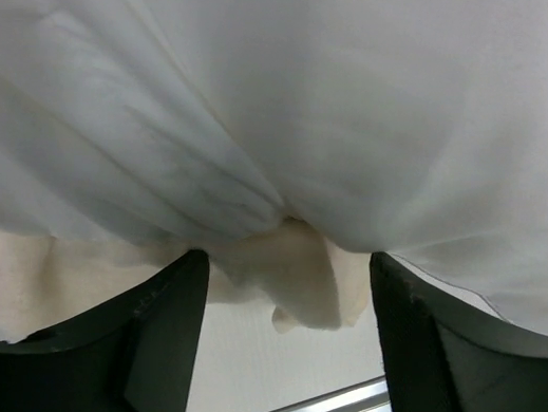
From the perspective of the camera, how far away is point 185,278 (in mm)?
121

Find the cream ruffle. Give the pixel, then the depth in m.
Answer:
(298, 285), 0.146 m

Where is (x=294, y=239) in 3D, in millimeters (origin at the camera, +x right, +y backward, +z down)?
(7, -139, 11)

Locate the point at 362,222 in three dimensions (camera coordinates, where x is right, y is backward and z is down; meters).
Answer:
(0.026, -0.119, 0.005)

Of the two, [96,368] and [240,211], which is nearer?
[96,368]

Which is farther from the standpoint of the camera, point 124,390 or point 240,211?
point 240,211

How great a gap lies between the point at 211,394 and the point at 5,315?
151mm

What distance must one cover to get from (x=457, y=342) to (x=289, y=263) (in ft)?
0.25

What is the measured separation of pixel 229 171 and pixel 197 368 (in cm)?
18.7

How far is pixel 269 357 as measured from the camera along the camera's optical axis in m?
0.27

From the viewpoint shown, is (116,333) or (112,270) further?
(112,270)

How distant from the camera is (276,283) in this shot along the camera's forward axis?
14.6cm

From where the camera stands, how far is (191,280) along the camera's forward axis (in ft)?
0.42

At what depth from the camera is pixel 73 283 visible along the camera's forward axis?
0.504ft

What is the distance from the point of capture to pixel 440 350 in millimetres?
78

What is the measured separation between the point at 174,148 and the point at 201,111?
13mm

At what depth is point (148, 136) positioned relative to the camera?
10.0 cm

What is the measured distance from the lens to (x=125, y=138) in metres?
0.10
